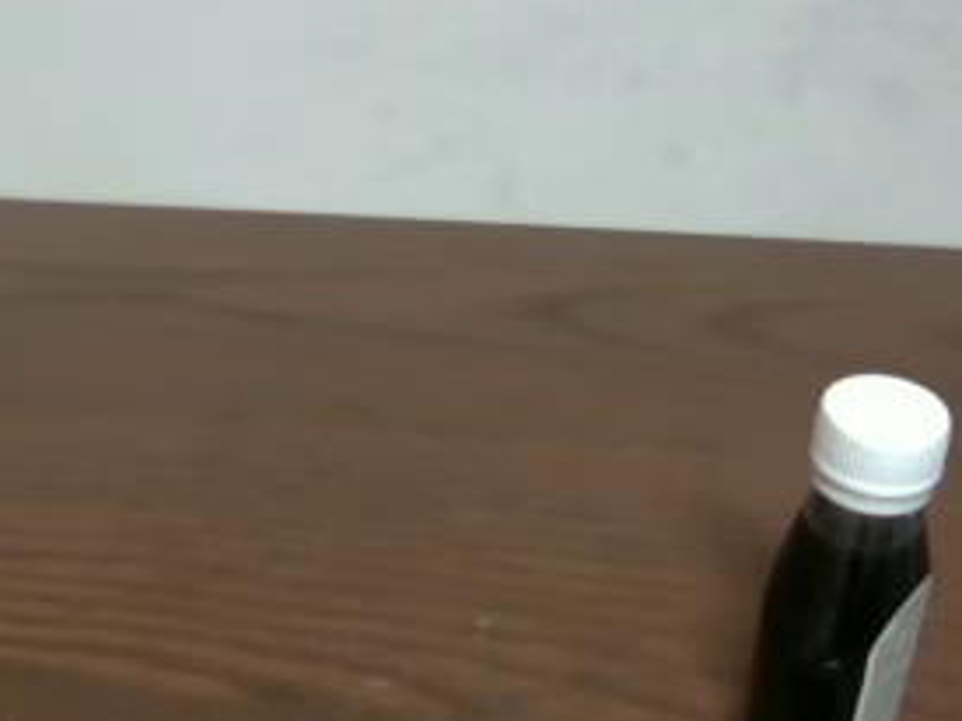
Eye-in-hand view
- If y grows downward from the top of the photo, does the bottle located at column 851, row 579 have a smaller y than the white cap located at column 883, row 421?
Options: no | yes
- no
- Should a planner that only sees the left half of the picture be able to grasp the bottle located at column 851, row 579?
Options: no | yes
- no
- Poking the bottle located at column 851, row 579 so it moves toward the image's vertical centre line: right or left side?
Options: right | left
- right
